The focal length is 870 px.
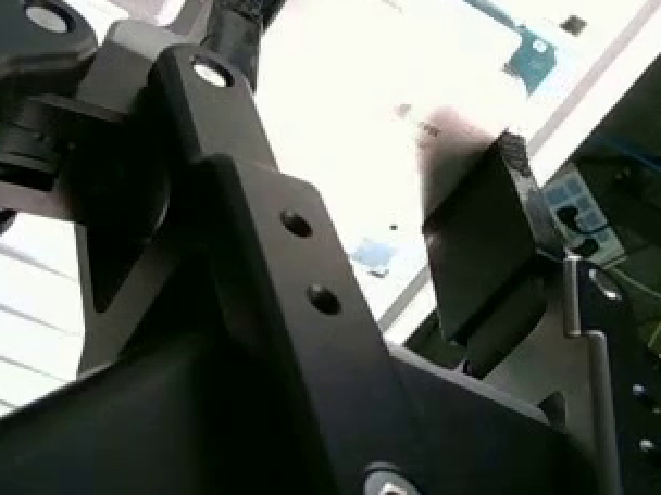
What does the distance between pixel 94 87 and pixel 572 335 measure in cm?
7.0

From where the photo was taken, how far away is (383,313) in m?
0.48

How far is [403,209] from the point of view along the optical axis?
159mm

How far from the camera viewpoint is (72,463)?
6.5 centimetres

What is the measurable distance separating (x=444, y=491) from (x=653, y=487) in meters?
0.03

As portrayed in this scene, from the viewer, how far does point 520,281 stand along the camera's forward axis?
5.41 inches

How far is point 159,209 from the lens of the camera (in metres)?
0.10

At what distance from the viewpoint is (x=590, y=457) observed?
9.2 cm

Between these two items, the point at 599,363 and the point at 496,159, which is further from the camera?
the point at 496,159

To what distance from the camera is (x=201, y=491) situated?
0.07 m

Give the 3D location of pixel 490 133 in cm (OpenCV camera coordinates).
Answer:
(2.7, -2.0, 15.1)

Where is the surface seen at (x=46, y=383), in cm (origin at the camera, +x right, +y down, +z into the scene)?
(-16.8, 8.1, 50.5)

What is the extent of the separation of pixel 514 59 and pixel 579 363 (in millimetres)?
60

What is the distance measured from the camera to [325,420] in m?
0.07

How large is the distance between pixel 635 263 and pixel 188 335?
5.082ft

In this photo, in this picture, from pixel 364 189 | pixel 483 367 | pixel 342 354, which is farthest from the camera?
pixel 364 189

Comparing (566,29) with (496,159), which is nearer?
(496,159)

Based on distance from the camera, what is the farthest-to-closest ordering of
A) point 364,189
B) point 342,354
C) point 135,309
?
point 364,189, point 135,309, point 342,354

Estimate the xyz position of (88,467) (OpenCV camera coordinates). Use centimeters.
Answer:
(-1.9, 1.7, 6.5)

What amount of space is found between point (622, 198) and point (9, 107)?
142.8 cm

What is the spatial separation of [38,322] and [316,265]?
420 millimetres

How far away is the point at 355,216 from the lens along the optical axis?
6.24 inches

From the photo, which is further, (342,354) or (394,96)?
(394,96)
